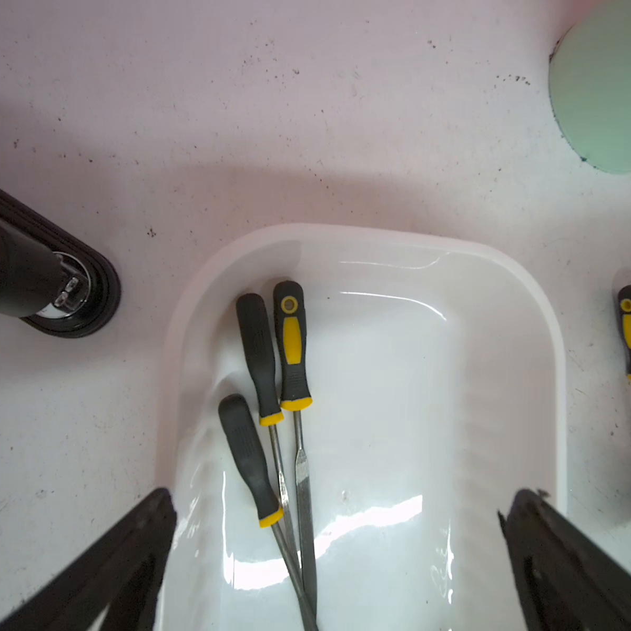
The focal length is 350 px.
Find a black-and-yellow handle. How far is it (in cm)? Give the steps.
Position in the image: (290, 309)
Endpoints: (287, 281), (296, 410)
Span in pixels = √((296 - 287)² + (410 - 281)²) = 129 px
Physical span ≈ 6.2 cm
Distance = focal length · physical span / span in pixels = 350 · 6.2 / 129 = 16.8 cm
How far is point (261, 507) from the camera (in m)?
0.177
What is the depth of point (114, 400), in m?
0.175
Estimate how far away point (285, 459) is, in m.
0.191
